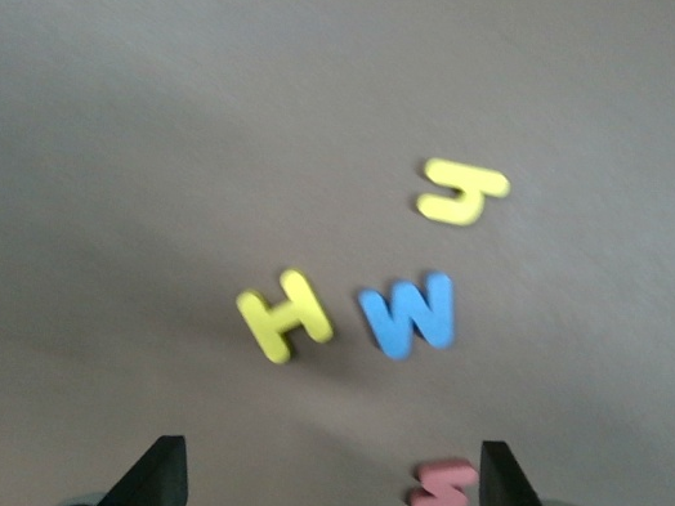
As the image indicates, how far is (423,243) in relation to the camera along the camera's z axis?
0.695 ft

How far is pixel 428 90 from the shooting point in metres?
0.20

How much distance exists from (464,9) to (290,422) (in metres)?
0.19

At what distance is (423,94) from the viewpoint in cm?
20.3

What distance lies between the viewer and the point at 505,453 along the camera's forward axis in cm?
13.4

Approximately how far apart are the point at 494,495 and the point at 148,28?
0.20m

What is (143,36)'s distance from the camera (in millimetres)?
198

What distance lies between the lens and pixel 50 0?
0.20 metres

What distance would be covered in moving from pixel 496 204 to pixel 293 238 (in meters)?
0.09

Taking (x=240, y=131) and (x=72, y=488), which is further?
(x=72, y=488)

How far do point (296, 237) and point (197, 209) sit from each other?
42 millimetres

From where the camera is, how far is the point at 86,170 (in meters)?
0.20

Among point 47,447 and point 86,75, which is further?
point 47,447

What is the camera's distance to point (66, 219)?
8.18 inches

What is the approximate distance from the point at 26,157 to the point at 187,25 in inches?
3.23

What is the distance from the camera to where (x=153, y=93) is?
0.20 meters

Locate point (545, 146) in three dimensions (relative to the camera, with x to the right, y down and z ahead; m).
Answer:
(0.087, -0.045, 0.206)

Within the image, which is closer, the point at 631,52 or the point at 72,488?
the point at 631,52

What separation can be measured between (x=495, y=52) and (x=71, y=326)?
209 mm

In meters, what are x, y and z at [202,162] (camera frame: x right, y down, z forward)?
(-0.054, -0.036, 0.206)

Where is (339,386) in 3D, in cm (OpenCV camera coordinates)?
(0.1, 6.0, 22.1)
